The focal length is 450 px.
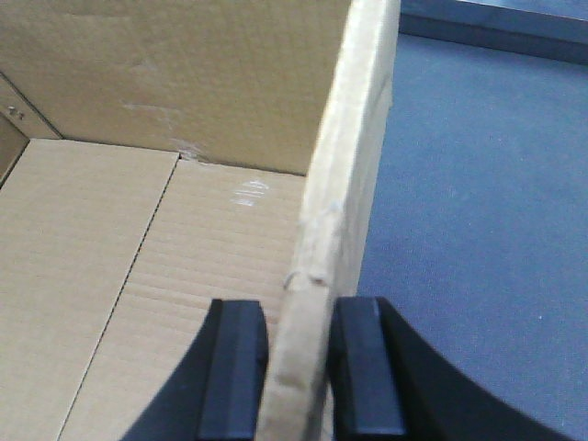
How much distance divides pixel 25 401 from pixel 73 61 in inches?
8.49

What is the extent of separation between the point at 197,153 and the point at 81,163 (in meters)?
0.10

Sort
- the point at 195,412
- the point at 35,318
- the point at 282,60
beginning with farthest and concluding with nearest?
the point at 35,318 → the point at 282,60 → the point at 195,412

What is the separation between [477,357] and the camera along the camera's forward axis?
0.48 metres

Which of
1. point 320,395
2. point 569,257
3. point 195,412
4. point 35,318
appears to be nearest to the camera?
point 195,412

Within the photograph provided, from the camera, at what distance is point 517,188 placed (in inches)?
24.24

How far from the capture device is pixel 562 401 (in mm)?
449

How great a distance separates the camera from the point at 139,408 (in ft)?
0.89

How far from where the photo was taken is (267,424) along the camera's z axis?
0.08m

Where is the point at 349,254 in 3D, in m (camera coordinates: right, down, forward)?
(0.016, 0.014, 0.125)

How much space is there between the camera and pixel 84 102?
33.1 cm

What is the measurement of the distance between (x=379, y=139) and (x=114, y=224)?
24.4 cm

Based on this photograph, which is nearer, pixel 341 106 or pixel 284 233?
pixel 341 106

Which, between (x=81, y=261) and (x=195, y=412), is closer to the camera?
(x=195, y=412)

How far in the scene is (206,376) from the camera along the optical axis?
3.14 inches

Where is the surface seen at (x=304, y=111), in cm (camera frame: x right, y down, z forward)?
(0.7, -5.8, 27.9)

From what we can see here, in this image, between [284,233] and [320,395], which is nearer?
[320,395]

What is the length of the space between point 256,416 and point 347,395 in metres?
0.02

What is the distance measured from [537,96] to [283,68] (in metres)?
0.62

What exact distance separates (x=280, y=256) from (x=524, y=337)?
330mm

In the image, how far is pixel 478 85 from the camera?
74.5 centimetres

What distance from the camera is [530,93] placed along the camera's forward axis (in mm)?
731

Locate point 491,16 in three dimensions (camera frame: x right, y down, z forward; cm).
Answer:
(32.7, -31.3, 75.4)
